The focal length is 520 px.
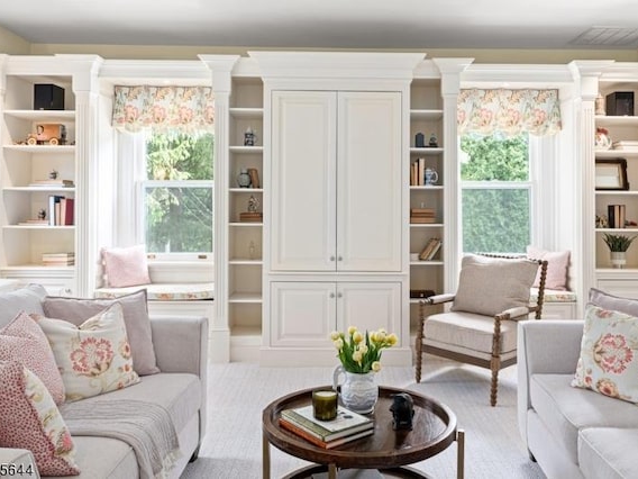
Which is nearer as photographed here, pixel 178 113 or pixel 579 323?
pixel 579 323

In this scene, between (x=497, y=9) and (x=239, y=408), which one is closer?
(x=239, y=408)

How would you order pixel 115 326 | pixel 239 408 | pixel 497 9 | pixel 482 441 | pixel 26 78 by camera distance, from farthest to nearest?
pixel 26 78 → pixel 497 9 → pixel 239 408 → pixel 482 441 → pixel 115 326

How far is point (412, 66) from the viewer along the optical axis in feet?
14.0

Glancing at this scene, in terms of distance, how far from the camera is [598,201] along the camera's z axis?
15.8 ft

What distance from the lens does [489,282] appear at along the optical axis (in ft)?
12.9

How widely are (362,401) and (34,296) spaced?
5.25 ft

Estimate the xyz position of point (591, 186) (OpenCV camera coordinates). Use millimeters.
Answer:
(2331, -456, 4434)

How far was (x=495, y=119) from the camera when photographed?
190 inches

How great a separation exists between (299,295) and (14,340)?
257 cm

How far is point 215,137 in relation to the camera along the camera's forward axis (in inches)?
173

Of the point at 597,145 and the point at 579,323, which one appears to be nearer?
the point at 579,323

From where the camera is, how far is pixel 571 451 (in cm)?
197

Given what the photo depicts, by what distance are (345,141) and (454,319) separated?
166 cm

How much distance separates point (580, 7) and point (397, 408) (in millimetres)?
3528

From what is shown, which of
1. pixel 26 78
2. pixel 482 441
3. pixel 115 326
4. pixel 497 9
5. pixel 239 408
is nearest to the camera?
pixel 115 326

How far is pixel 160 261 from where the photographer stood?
503 cm

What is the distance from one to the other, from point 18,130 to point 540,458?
4780mm

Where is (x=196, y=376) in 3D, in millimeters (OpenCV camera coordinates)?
(-602, 668, 2583)

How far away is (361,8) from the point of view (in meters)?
3.98

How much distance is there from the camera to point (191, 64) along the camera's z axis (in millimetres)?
4476

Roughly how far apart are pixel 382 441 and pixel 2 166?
4139 millimetres

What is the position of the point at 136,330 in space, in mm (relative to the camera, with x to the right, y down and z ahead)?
(-869, 431, 2521)
